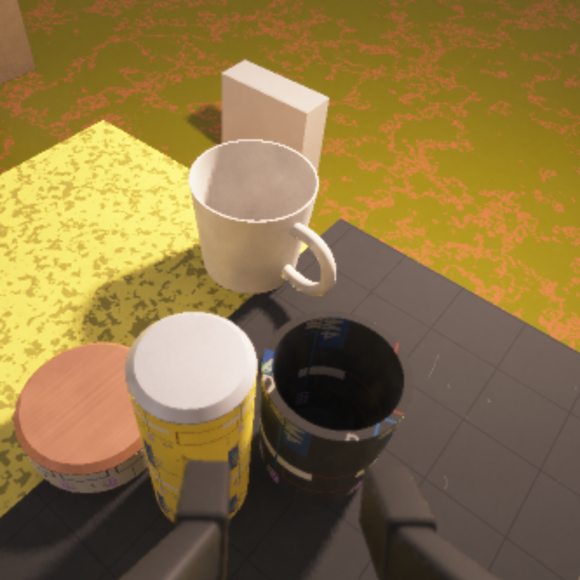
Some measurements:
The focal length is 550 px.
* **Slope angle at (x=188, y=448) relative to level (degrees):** 90
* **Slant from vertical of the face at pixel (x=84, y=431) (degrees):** 90
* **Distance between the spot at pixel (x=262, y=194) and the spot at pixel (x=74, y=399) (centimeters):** 22
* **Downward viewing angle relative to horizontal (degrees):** 49
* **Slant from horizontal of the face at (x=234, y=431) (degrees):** 90
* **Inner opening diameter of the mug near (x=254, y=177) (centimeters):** 9
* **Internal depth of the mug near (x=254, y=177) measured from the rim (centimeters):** 8
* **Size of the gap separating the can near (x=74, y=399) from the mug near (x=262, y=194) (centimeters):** 9
